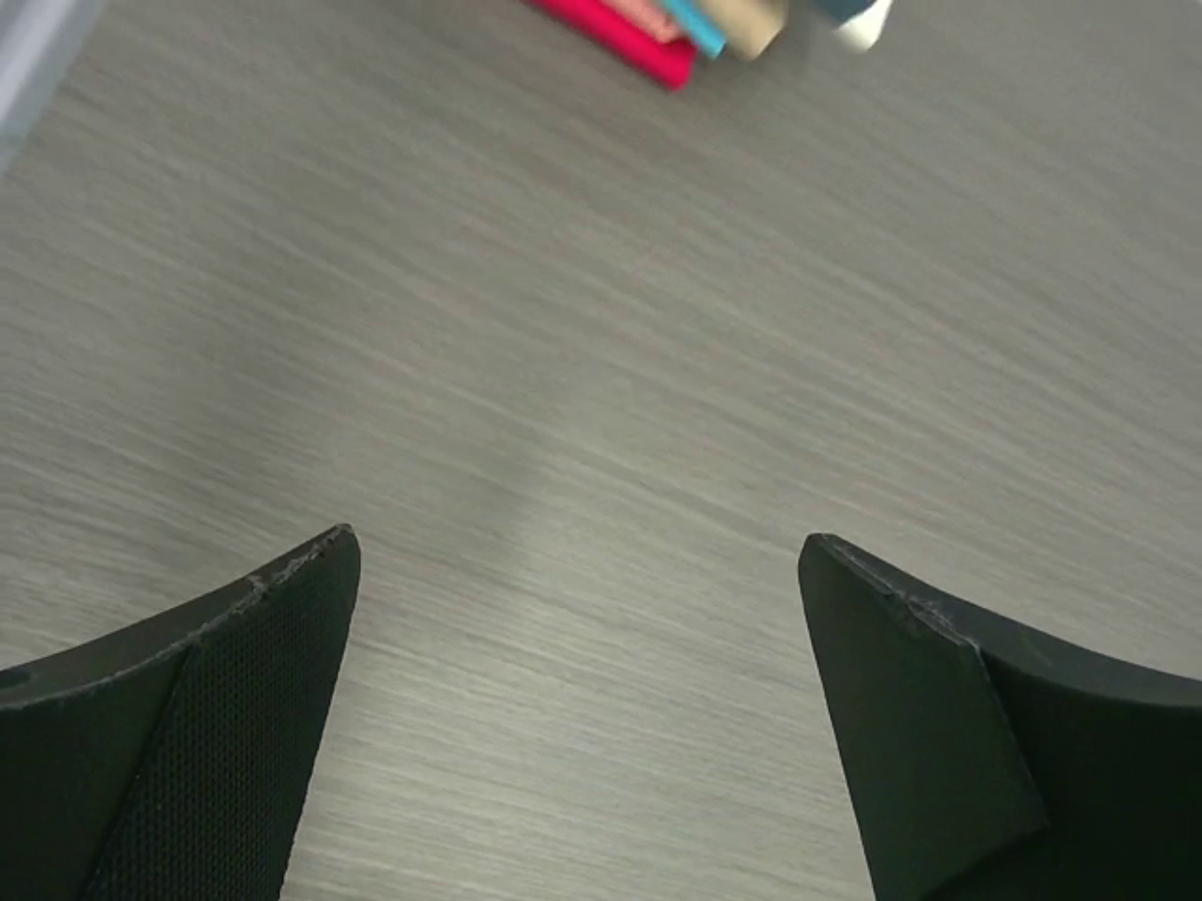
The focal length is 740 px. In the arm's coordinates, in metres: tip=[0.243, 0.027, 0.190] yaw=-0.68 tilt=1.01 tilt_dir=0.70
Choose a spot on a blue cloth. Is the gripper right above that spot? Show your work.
Blue cloth: at (699, 27)
Where the gripper would land: (467, 536)
Offset right in the picture: about 0.095 m
Offset up in the picture: about 0.231 m
Picture right, in the arm's axes = (cos(yaw), sin(yaw)) = (cos(-0.68), sin(-0.68)) = (0.778, -0.629)
Picture up, in the arm's axes = (-sin(yaw), cos(yaw)) = (0.629, 0.778)
Move = offset right * picture right + offset up * picture up = 0.095 * (0.778, -0.629) + 0.231 * (0.629, 0.778) = (0.219, 0.120) m
Target = tip + move = (0.243, 0.027) + (0.219, 0.120) = (0.462, 0.147) m
Length of the move = sqrt(0.219^2 + 0.120^2) = 0.250 m
Lined up (within 0.02 m)? 0.250 >= 0.02, so no
